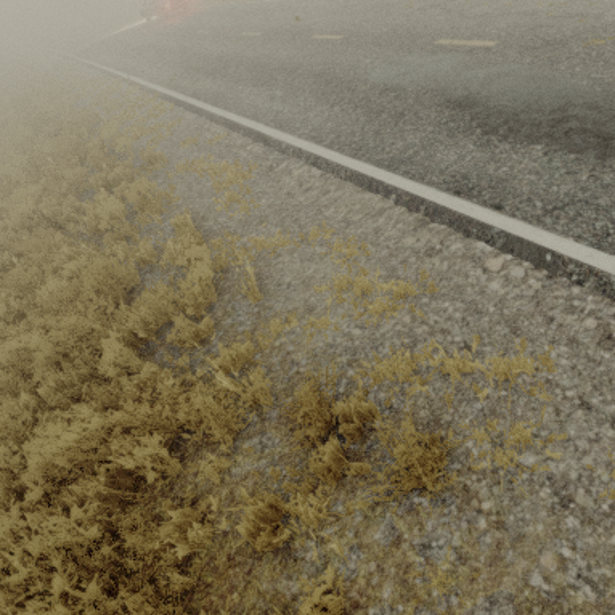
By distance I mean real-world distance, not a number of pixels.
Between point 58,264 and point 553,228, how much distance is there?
23.6 ft

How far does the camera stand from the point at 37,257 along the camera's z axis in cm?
780

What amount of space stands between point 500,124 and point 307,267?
10.1ft

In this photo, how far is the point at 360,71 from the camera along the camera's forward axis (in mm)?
9540

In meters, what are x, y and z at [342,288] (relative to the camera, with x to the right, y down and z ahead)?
(0.39, -0.22, 5.35)

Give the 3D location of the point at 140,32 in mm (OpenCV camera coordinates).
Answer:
(-9121, -15176, 27536)

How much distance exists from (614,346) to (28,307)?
737cm

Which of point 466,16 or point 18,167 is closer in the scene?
point 466,16

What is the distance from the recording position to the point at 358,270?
5496 mm

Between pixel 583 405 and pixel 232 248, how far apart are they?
4544 mm

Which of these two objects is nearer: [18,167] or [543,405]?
[543,405]

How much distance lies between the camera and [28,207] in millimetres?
10062

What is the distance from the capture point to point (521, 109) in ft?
20.3

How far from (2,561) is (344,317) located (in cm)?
330

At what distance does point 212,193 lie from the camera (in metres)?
8.44

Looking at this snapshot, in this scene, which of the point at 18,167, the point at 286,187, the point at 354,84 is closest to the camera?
the point at 286,187

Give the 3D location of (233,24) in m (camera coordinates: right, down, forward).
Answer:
(-2.82, -10.94, 18.97)

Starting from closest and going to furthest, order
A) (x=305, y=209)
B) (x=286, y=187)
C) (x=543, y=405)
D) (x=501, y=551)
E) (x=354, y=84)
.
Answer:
1. (x=501, y=551)
2. (x=543, y=405)
3. (x=305, y=209)
4. (x=286, y=187)
5. (x=354, y=84)

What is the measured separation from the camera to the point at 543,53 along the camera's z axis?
7089 millimetres

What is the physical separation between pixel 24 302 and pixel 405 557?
666 cm

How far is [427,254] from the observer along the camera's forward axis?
17.2 ft

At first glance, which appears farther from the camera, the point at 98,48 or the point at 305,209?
the point at 98,48

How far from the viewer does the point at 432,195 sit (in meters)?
5.71
